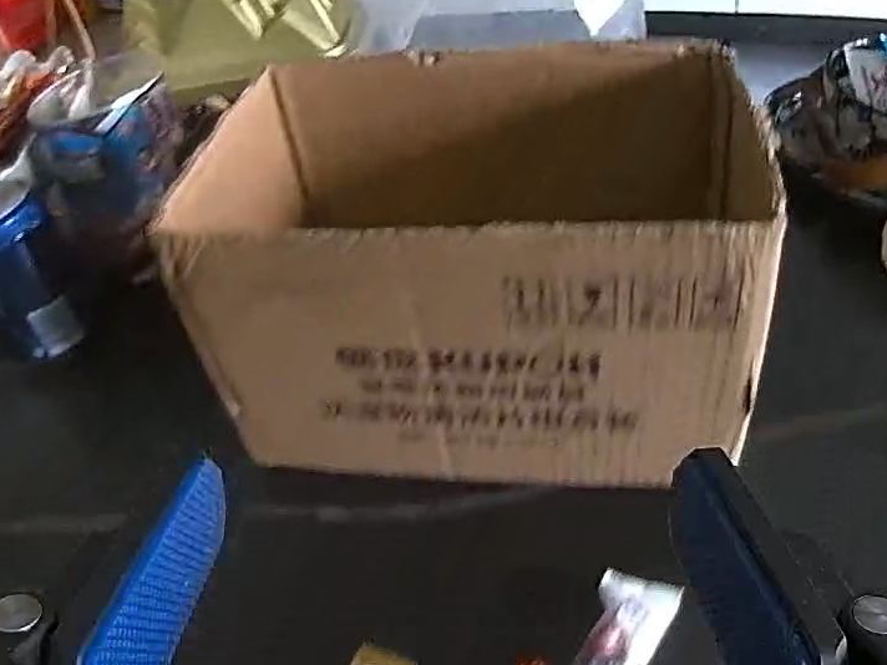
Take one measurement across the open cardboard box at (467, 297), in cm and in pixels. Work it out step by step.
Physical size ≈ 21.0 cm
Opposite edges: (464, 481), (473, 52)
Size in the image = √((473 - 464)² + (481 - 52)²) = 429 px
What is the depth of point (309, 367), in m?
0.320
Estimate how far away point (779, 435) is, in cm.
34.5
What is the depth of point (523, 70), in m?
0.375
